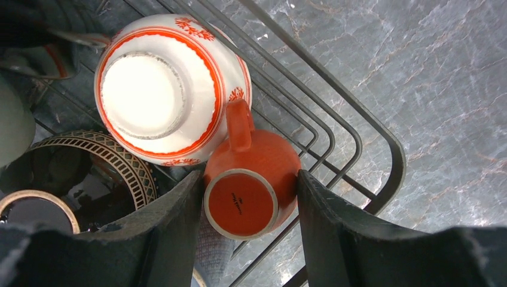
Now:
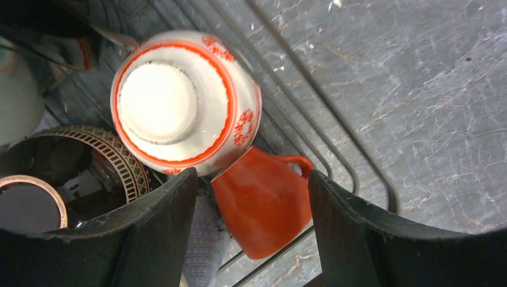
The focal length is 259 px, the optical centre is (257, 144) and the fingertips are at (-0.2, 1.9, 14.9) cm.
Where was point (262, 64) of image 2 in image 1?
[243, 37]
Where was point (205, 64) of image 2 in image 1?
[183, 47]
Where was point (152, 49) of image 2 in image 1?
[125, 41]
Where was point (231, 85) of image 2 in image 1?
[214, 65]
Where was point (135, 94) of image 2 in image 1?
[118, 92]
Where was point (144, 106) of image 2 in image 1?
[129, 102]
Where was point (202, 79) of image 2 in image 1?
[183, 64]
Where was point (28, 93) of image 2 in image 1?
[15, 111]
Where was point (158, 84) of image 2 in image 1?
[138, 77]
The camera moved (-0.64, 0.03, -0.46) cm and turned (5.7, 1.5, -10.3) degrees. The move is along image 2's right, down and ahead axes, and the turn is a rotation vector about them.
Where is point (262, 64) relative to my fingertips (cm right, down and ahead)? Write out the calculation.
In image 1: (243, 37)
Lens distortion: small
Without the rotation = (243, 37) rotated by (-5.7, -1.5, 10.3) degrees = (253, 65)
Parallax in x = 253 - 262 = -9 px, too small to triangulate
Depth ≈ 22.5 cm
Right of the camera = (x - centre x) × depth / focal length = (262 - 257) × 22.5 / 259 = 0.4 cm
Down from the camera = (y - centre y) × depth / focal length = (64 - 144) × 22.5 / 259 = -6.9 cm
Offset = (right, down, depth) - fingertips = (0.4, -6.9, 22.5) - (-0.2, 1.9, 14.9) = (0.6, -8.8, 7.6) cm
Between the fingers? no
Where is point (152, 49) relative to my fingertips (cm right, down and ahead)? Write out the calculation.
In image 1: (125, 41)
Lens distortion: small
Without the rotation = (125, 41) rotated by (-5.7, -1.5, 10.3) degrees = (139, 47)
Parallax in x = 139 - 152 = -13 px
Pixels from centre = 139 - 257 = -118 px
Depth = (focal length × move right - pixels from centre × move ahead) / parallax = (259 × (-0.64) - (-118) × (-0.46)) / (-13) = (-165.76 - 54.28) / (-13) = -220.04 / (-13) = 16.9 cm
Right of the camera = (x - centre x) × depth / focal length = (152 - 257) × 16.9 / 259 = -6.9 cm
Down from the camera = (y - centre y) × depth / focal length = (49 - 144) × 16.9 / 259 = -6.2 cm
Offset = (right, down, depth) - fingertips = (-6.9, -6.2, 16.9) - (-0.2, 1.9, 14.9) = (-6.7, -8.1, 2.0) cm
Between the fingers? no
